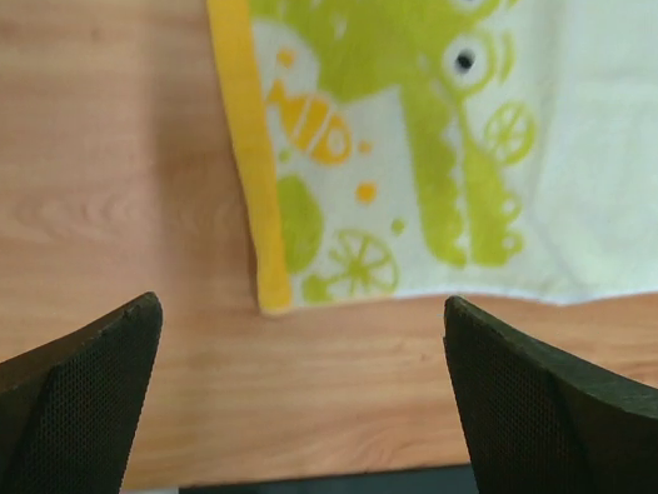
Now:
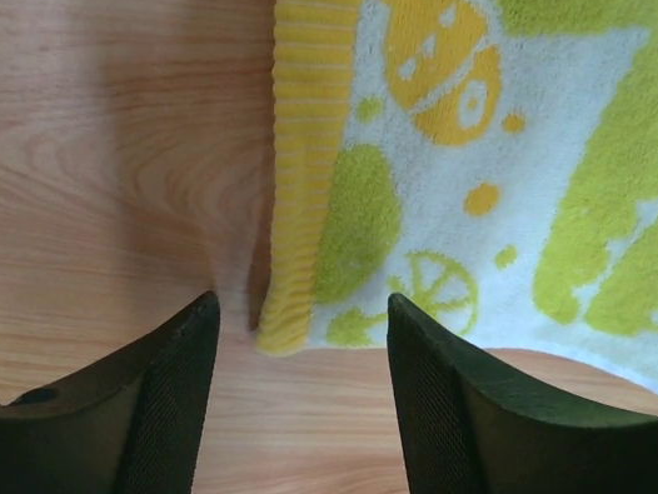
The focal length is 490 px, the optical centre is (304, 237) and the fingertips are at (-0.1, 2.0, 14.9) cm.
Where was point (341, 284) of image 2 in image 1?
[301, 259]
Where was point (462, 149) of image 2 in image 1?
[341, 167]
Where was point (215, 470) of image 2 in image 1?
[257, 430]
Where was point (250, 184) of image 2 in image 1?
[238, 205]
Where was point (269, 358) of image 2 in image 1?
[272, 321]
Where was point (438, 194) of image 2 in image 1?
[338, 194]
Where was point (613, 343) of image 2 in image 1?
[498, 273]
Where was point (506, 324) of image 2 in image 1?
[421, 275]
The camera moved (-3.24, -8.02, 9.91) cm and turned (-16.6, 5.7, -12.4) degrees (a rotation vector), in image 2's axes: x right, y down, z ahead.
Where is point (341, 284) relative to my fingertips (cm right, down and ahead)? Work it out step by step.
Match in image 1: (301, 259)
Lens distortion: small
Without the rotation = (301, 259) rotated by (16.6, -5.7, 12.4) degrees = (262, 109)
Parallax in y = 109 − 284 = -175 px
Pixels from centre = 109 − 237 = -128 px
Depth = (focal length × move down − pixels from centre × move ahead) / parallax = (490 × (-8.02) − (-128) × 9.91) / (-175) = (-3929.8 − (-1268.48)) / (-175) = -2661.32 / (-175) = 15.2 cm
Right of the camera = (x − centre x) × depth / focal length = (341 − 304) × 15.2 / 490 = 1.1 cm
Down from the camera = (y − centre y) × depth / focal length = (284 − 237) × 15.2 / 490 = 1.5 cm
Offset = (right, down, depth) − fingertips = (1.1, 1.5, 15.2) − (-0.1, 2.0, 14.9) = (1.2, -0.5, 0.3) cm
Between the fingers? maybe
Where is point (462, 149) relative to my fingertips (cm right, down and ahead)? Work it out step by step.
Match in image 1: (341, 167)
Lens distortion: small
Without the rotation = (341, 167) rotated by (16.6, -5.7, 12.4) degrees = (325, 18)
Parallax in x = 325 − 462 = -137 px
Pixels from centre = 325 − 304 = 21 px
Depth = (focal length × move right − pixels from centre × move ahead) / parallax = (490 × (-3.24) − 21 × 9.91) / (-137) = (-1587.6 − 208.11) / (-137) = -1795.71 / (-137) = 13.1 cm
Right of the camera = (x − centre x) × depth / focal length = (462 − 304) × 13.1 / 490 = 4.2 cm
Down from the camera = (y − centre y) × depth / focal length = (149 − 237) × 13.1 / 490 = -2.4 cm
Offset = (right, down, depth) − fingertips = (4.2, -2.4, 13.1) − (-0.1, 2.0, 14.9) = (4.3, -4.4, -1.8) cm
Between the fingers? no
